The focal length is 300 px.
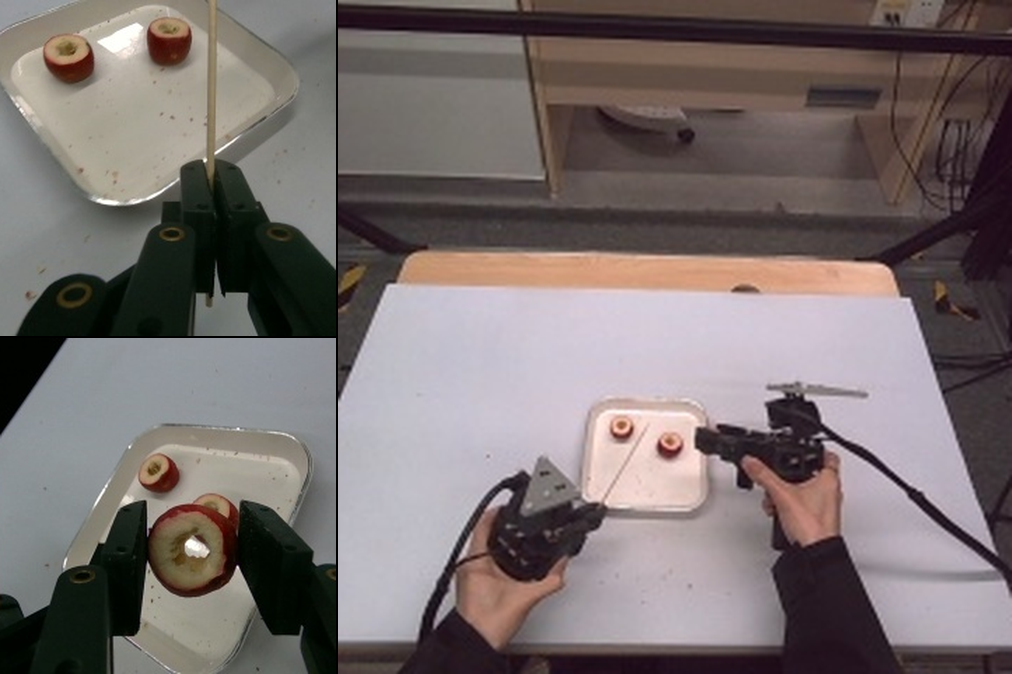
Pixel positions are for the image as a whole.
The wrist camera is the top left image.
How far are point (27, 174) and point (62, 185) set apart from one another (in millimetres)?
20

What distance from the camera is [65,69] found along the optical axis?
0.575 ft

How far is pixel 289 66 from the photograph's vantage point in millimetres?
186

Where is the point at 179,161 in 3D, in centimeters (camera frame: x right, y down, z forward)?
(0.7, -0.3, 16.5)

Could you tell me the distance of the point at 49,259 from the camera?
0.453 ft

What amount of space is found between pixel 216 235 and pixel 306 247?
0.03 metres

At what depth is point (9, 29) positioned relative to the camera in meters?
0.19

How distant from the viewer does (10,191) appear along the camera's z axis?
15.4 centimetres

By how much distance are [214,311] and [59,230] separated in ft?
0.26

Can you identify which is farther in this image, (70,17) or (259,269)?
(70,17)

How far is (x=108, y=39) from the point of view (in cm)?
21.3

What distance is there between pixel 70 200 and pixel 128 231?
0.03 m

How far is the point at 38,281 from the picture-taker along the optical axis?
13.3 centimetres

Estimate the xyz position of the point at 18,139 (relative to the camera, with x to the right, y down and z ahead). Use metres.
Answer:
(-0.083, -0.016, 0.171)

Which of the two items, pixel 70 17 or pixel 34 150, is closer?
pixel 34 150

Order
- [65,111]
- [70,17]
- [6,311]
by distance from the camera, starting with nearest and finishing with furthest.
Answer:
[6,311] → [65,111] → [70,17]

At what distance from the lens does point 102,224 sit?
14.8cm
